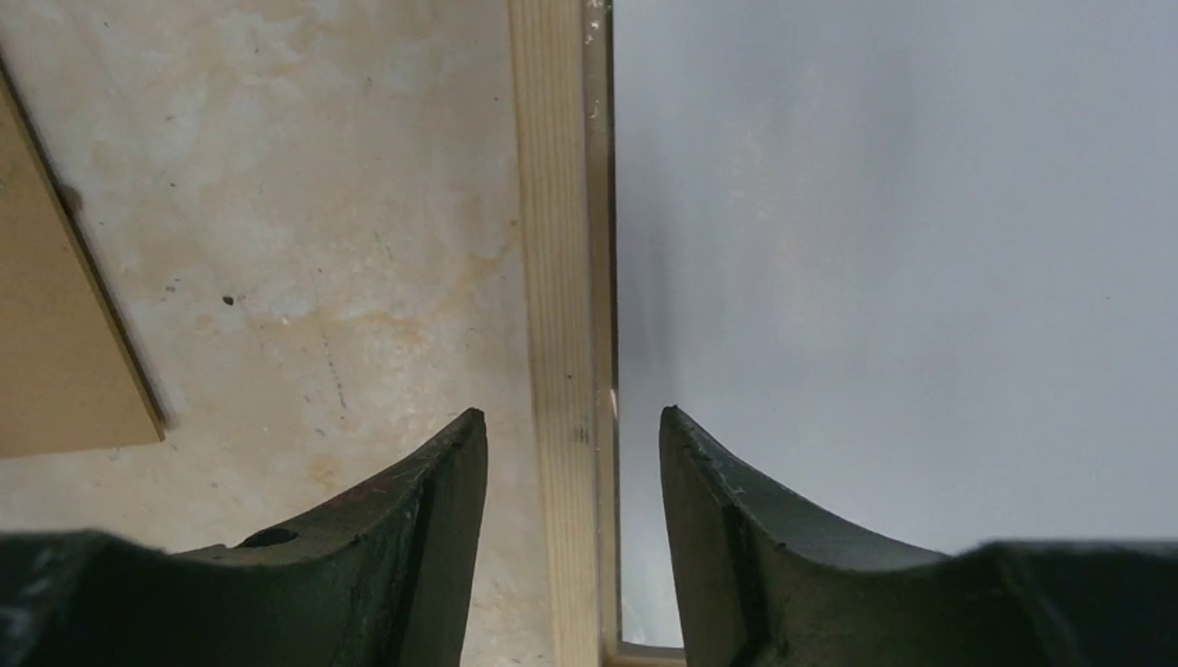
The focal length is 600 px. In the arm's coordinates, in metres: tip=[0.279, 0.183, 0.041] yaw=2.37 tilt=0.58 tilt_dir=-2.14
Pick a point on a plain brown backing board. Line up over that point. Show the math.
Plain brown backing board: at (75, 399)
Going straight down, the gripper lands at: (577, 409)
Offset right in the picture ≈ -0.163 m
Offset up in the picture ≈ -0.013 m
Picture right, in the arm's axes = (cos(yaw), sin(yaw)) = (cos(2.37), sin(2.37)) = (-0.717, 0.697)
Picture up, in the arm's axes = (-sin(yaw), cos(yaw)) = (-0.697, -0.717)
Move = offset right × picture right + offset up × picture up = -0.163 × (-0.717, 0.697) + (-0.013) × (-0.697, -0.717) = (0.126, -0.104) m
New position = tip + move = (0.279, 0.183) + (0.126, -0.104) = (0.405, 0.079) m
Length of the move = √(0.126² + (-0.104)²) = 0.163 m
Lined up before the move (within 0.02 m)? 0.163 ≥ 0.02, so no
